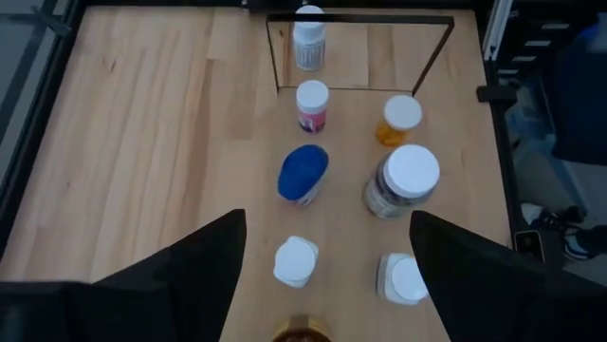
> left/right distance from the fingertips to the jar seen at x=401, y=184
In inches, please.
3.2 inches to the right
> Which is nearer the gripper: the cap seen at x=401, y=108, or the white-capped bottle seen at x=296, y=257?
The white-capped bottle
> how much further forward from the fingertips to the jar seen at x=401, y=184
In inches, please.
6.9 inches
